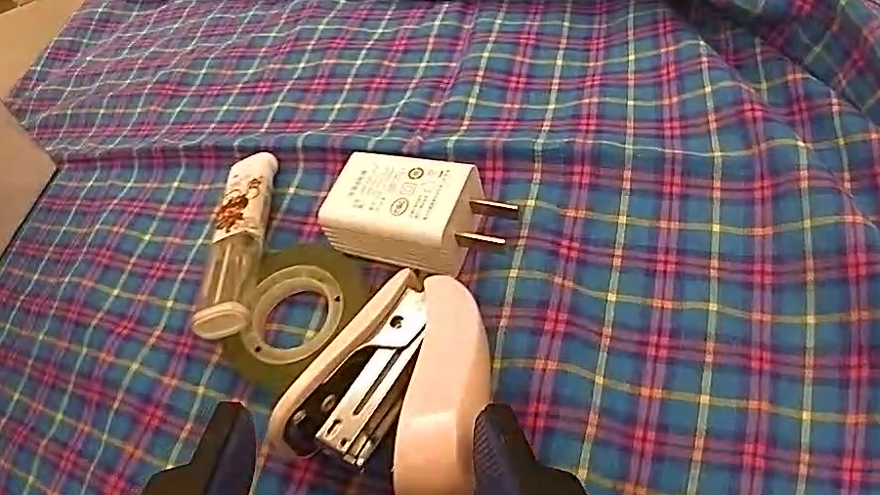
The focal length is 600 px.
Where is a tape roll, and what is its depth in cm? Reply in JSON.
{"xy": [311, 268], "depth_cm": 18.7}
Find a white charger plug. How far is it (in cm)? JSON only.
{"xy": [398, 211], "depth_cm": 17.3}
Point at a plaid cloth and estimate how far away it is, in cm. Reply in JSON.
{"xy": [804, 294], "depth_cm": 13.3}
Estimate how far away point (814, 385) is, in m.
0.122
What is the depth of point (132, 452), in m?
0.177
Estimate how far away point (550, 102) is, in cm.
20.7
